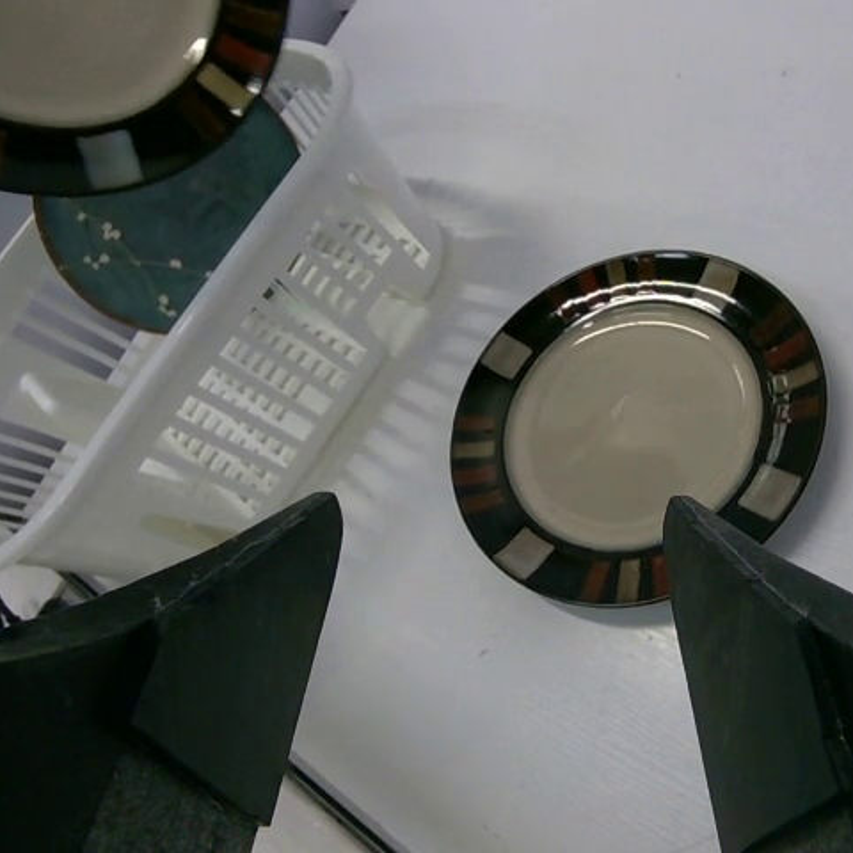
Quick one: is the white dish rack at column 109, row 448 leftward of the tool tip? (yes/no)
Yes
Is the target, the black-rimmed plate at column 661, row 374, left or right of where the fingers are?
Right
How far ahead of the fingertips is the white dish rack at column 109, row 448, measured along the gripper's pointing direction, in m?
0.154 metres
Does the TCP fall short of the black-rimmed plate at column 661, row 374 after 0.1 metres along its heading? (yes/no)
Yes
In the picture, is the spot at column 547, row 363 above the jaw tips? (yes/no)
Yes
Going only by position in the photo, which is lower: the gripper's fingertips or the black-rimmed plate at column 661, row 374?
The gripper's fingertips
